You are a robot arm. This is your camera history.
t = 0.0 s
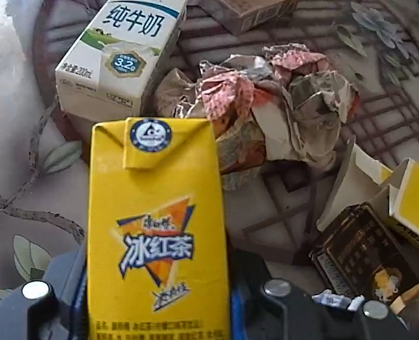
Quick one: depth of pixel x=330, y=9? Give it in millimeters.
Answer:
333 millimetres
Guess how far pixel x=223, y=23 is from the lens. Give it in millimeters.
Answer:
269 millimetres
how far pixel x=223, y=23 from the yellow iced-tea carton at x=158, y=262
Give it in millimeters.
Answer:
241 millimetres
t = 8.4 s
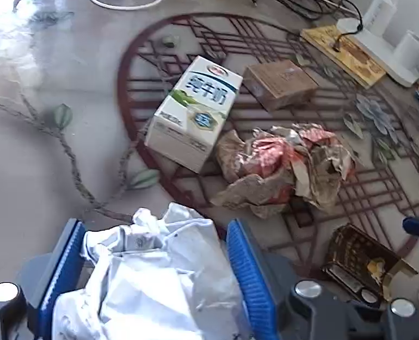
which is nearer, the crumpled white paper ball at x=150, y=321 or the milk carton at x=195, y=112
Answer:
The crumpled white paper ball
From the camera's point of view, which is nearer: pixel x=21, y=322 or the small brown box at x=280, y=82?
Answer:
Pixel x=21, y=322
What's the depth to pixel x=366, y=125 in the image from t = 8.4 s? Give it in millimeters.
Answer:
433 millimetres
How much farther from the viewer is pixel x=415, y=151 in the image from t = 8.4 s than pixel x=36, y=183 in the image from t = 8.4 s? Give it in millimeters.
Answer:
216 millimetres
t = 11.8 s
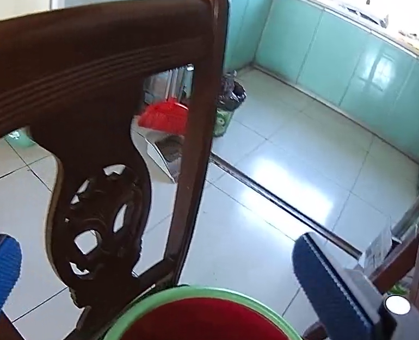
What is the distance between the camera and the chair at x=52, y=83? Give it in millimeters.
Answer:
237 millimetres
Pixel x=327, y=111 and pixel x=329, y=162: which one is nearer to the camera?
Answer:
Pixel x=329, y=162
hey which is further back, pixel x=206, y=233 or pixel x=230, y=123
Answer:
Pixel x=230, y=123
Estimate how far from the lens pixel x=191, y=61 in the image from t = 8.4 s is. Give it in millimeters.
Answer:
387 millimetres
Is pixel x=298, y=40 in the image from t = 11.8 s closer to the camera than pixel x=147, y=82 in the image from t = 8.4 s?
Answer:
No
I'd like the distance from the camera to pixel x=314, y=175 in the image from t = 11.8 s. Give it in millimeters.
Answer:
1833 millimetres
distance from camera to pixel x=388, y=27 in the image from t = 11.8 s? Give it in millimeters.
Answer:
2343 millimetres
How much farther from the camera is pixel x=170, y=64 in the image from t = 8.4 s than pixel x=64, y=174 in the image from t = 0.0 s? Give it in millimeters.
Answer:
188 millimetres
